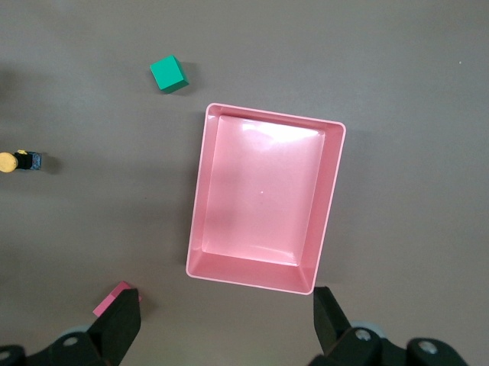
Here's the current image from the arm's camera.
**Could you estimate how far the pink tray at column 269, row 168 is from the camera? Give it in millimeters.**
Depth: 613 mm.

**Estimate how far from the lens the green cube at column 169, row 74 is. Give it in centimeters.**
It's about 54.3 cm away.

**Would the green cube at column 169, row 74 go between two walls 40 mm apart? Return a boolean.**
False

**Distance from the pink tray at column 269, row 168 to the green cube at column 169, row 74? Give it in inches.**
Just about 10.4 in.

